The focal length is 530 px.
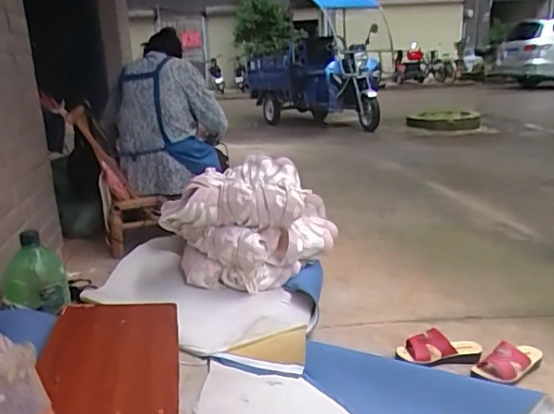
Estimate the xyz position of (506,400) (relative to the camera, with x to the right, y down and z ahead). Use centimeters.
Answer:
(49.1, 41.5, 114.9)

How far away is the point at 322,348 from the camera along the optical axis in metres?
1.37

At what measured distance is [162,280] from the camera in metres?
1.83

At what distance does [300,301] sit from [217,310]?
25.2 cm

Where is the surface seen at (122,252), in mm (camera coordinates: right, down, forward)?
(-605, 179, 2037)

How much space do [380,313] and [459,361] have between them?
28.3 cm

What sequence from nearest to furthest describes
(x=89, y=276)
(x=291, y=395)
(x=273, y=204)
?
(x=291, y=395)
(x=273, y=204)
(x=89, y=276)

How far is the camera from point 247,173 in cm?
186.8

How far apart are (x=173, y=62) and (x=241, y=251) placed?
77.6 centimetres

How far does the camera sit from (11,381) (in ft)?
0.94

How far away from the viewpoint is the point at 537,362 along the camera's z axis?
1336mm

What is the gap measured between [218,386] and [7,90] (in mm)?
1010

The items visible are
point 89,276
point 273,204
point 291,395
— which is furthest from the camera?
point 89,276

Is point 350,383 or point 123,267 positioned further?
point 123,267

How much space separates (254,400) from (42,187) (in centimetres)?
104.9

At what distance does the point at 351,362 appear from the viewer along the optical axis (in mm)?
1305

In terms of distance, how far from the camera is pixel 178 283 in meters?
1.76

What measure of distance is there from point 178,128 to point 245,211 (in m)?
0.51

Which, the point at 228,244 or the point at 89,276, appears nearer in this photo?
the point at 228,244

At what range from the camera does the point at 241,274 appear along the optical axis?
5.561 feet

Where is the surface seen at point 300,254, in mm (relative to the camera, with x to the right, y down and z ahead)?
(74, 151, 1672)

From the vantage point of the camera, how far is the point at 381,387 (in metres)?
1.24

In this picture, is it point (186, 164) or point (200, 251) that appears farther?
point (186, 164)
